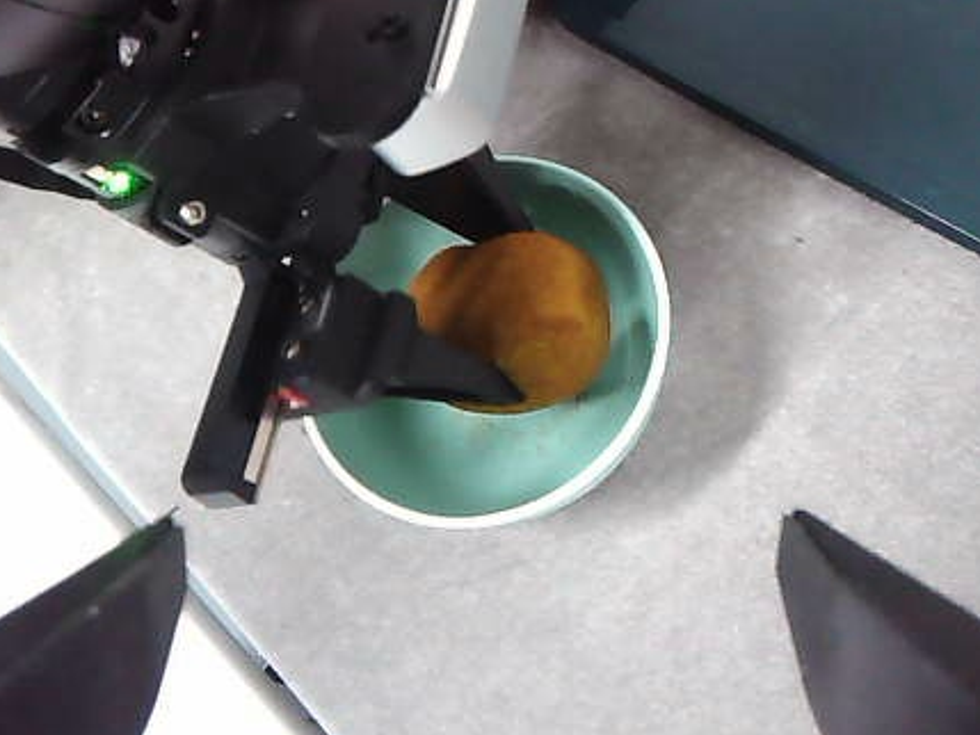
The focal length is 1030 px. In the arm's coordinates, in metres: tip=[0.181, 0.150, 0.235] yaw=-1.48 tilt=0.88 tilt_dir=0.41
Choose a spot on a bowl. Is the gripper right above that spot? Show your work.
Bowl: pixel (629, 405)
Spot straight below the gripper: (735, 702)
Error right in the picture ~ -0.016 m
Error up in the picture ~ 0.078 m
Picture right, in the arm's axes = (cos(yaw), sin(yaw)) = (cos(-1.48), sin(-1.48)) = (0.091, -0.996)
Picture up, in the arm's axes = (-sin(yaw), cos(yaw)) = (0.996, 0.091)
Move = error right * picture right + error up * picture up = -0.016 * (0.091, -0.996) + 0.078 * (0.996, 0.091) = (0.076, 0.023) m
Target = tip + move = (0.181, 0.150) + (0.076, 0.023) = (0.257, 0.173) m
Distance to move = sqrt(0.076**2 + 0.023**2) = 0.079 m
Lined up (within 0.02 m)? 0.079 >= 0.02, so no
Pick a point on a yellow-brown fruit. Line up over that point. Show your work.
Yellow-brown fruit: pixel (515, 320)
Spot straight below the gripper: (735, 702)
Error right in the picture ~ -0.041 m
Error up in the picture ~ 0.094 m
Picture right, in the arm's axes = (cos(yaw), sin(yaw)) = (cos(-1.48), sin(-1.48)) = (0.091, -0.996)
Picture up, in the arm's axes = (-sin(yaw), cos(yaw)) = (0.996, 0.091)
Move = error right * picture right + error up * picture up = -0.041 * (0.091, -0.996) + 0.094 * (0.996, 0.091) = (0.090, 0.049) m
Target = tip + move = (0.181, 0.150) + (0.090, 0.049) = (0.271, 0.199) m
Distance to move = sqrt(0.090**2 + 0.049**2) = 0.102 m
Lined up already (within 0.02 m)? 0.102 >= 0.02, so no
